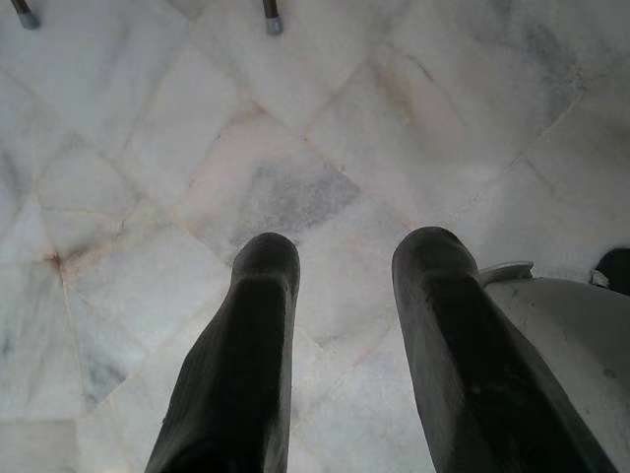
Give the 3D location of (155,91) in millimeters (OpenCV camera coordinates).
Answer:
(-269, -240, 662)

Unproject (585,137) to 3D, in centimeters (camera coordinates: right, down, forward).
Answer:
(37.3, -13.8, 55.7)

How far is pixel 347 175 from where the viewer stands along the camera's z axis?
615mm

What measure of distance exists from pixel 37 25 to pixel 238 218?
0.502 metres

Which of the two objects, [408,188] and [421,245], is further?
[408,188]

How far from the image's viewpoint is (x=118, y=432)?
714mm

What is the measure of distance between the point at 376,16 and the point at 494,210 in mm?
337

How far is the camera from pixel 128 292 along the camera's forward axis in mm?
693

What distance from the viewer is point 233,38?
63.5 cm

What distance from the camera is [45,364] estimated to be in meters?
0.736

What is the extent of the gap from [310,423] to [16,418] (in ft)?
1.856

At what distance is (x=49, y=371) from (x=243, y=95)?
610 millimetres

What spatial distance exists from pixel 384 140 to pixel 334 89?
0.361ft

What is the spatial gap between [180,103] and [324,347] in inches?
18.01

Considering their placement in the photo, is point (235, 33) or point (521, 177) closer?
point (521, 177)

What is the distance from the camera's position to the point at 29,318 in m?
0.736

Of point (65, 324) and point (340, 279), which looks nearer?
point (340, 279)

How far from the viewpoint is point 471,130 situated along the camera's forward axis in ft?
1.910

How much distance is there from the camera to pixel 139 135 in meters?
0.671

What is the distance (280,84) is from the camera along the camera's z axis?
2.050 feet

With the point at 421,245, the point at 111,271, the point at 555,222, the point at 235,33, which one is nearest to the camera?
the point at 421,245

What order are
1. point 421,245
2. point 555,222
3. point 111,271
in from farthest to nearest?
1. point 111,271
2. point 555,222
3. point 421,245

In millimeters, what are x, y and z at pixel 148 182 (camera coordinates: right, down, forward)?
(-285, -90, 673)
